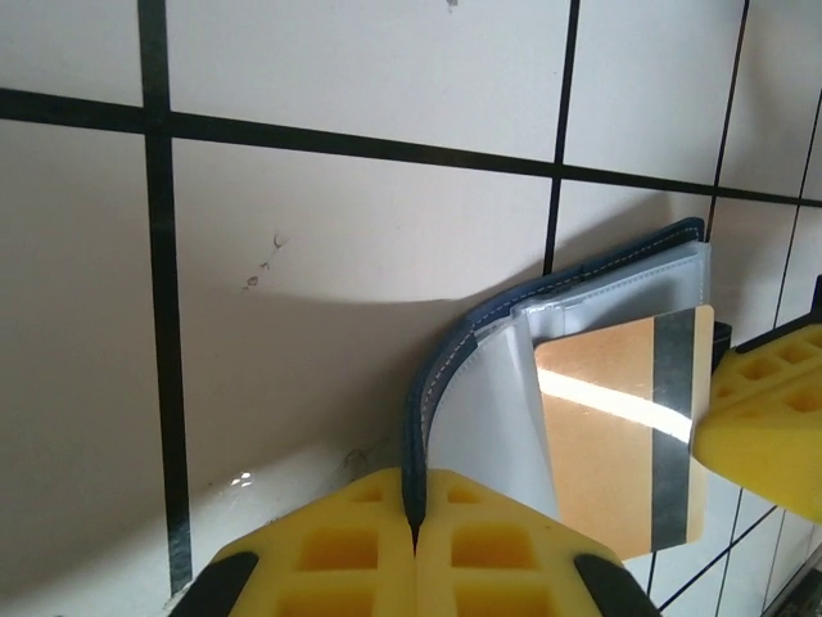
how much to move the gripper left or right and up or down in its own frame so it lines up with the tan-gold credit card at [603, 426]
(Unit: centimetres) right by 5.4 centimetres and down by 2.2 centimetres
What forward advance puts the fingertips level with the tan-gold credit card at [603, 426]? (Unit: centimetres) 4.8 centimetres
